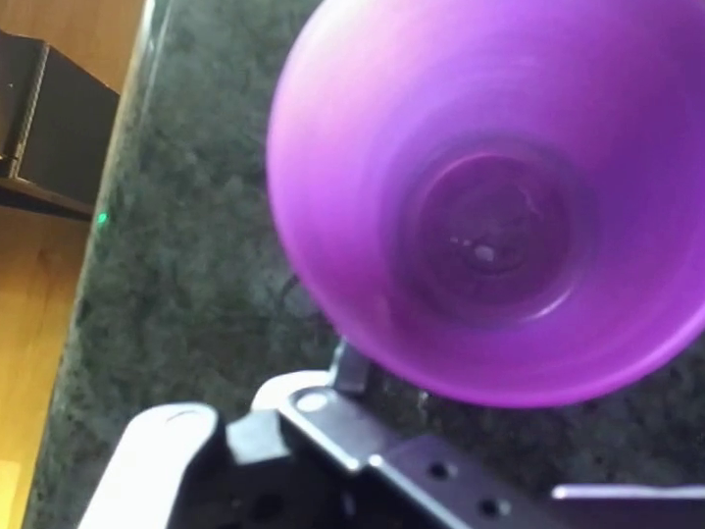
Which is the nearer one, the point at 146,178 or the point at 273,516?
the point at 273,516

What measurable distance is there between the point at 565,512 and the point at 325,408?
42mm

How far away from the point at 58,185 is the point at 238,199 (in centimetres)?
40.7

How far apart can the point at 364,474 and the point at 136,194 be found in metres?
0.14

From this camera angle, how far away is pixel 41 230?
116.1 centimetres

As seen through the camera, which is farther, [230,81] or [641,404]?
[230,81]

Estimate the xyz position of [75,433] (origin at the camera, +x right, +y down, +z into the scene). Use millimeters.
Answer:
(-73, 45, 203)

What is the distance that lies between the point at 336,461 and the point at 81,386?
125 mm

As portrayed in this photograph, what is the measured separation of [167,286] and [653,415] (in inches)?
5.25

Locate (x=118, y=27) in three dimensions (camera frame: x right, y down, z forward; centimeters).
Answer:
(-34.0, -34.8, 110.5)

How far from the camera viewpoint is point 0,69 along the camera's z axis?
1.597 feet

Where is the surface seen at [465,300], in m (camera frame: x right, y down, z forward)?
(0.027, 0.009, 0.169)

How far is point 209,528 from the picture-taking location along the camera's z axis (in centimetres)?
10.5

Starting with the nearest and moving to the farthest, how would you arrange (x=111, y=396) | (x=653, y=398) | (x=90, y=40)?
(x=653, y=398)
(x=111, y=396)
(x=90, y=40)

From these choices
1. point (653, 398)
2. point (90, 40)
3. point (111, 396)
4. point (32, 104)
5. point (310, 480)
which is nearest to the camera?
point (310, 480)

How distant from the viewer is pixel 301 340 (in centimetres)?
19.5

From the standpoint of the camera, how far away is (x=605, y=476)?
178 millimetres

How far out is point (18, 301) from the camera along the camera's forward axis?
1.14m

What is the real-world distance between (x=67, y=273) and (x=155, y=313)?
1.01 meters

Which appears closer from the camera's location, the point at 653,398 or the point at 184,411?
the point at 184,411

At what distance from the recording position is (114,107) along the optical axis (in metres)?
0.61

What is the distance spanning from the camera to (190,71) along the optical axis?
208 millimetres

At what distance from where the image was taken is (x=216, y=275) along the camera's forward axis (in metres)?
0.20
